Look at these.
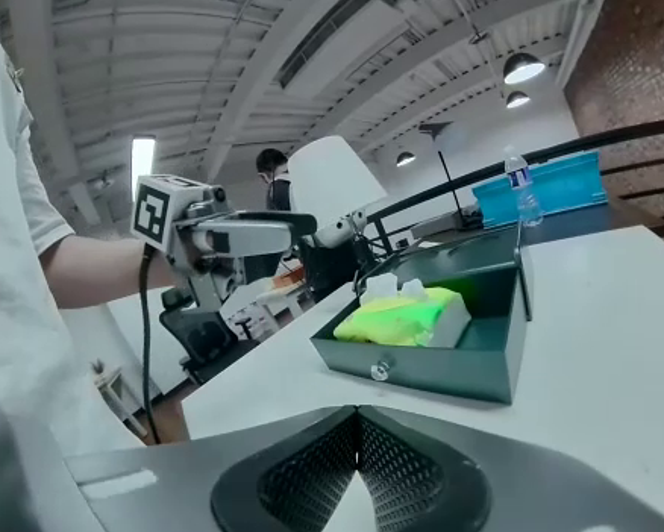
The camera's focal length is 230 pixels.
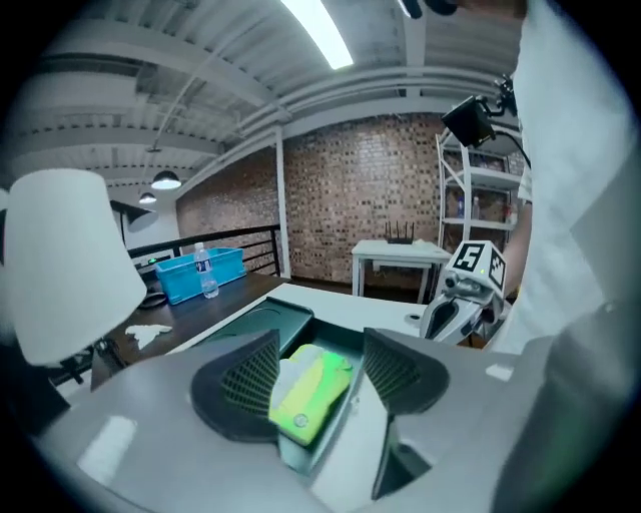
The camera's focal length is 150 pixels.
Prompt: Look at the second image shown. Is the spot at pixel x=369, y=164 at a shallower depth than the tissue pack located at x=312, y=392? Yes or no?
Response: no

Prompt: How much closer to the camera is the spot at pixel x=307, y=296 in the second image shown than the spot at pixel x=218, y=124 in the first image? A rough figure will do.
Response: 8 ft

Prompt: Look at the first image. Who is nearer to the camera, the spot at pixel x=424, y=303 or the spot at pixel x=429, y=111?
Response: the spot at pixel x=424, y=303

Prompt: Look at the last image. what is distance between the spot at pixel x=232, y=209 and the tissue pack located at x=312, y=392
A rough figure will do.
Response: approximately 12 ft

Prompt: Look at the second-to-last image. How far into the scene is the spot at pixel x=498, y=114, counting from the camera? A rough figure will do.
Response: approximately 12 ft

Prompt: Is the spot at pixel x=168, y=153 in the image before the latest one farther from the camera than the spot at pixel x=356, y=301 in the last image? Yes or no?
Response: yes

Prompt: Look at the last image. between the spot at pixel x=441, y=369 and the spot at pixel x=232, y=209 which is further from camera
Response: the spot at pixel x=232, y=209

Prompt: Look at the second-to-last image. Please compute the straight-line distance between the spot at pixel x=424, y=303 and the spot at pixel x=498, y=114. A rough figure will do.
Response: approximately 18 ft

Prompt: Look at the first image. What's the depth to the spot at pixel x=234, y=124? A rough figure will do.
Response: approximately 10 ft

